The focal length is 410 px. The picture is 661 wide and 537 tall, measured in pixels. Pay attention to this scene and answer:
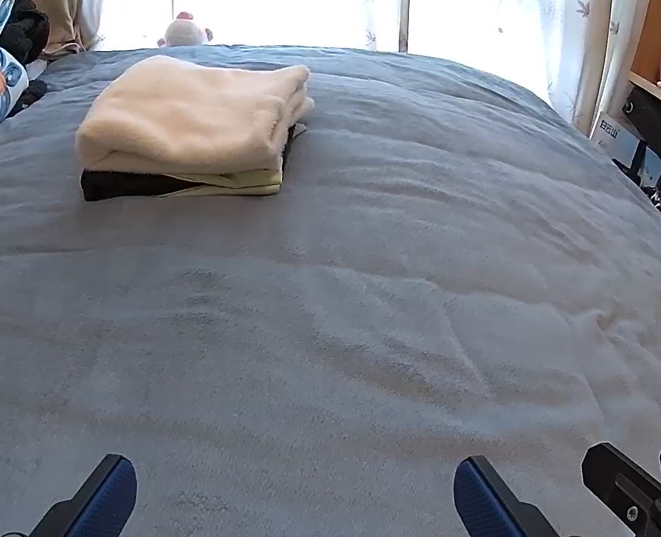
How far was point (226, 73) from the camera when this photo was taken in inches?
23.82

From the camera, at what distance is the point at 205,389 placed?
270 mm

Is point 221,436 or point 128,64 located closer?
point 221,436

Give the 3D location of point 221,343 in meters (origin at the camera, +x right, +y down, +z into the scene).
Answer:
(-0.085, 0.057, 0.306)

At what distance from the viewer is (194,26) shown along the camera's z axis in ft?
3.847

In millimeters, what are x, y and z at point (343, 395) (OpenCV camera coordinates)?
(10, 90, 282)

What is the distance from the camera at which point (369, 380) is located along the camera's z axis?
0.297 m

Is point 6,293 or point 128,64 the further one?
point 128,64

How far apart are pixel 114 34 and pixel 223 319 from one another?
4.488 ft

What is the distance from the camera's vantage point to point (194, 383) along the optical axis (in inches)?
10.77

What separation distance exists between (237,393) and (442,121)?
0.684 metres

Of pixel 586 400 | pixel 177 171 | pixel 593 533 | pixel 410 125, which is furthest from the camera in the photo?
pixel 410 125

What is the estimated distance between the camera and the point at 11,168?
520 mm

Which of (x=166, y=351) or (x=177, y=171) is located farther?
(x=177, y=171)

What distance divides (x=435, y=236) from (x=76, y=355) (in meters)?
0.389

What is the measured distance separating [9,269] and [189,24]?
1179 mm

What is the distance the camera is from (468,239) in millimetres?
473

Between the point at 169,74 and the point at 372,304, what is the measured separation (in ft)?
1.498

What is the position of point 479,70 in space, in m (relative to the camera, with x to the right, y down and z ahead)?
(0.494, -0.671, 1.183)

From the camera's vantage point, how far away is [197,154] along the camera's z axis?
1.468ft

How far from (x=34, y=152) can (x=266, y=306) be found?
1.836 ft

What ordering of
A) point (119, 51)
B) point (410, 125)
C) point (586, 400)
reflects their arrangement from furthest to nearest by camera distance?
point (119, 51)
point (410, 125)
point (586, 400)

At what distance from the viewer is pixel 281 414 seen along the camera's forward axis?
0.863 ft
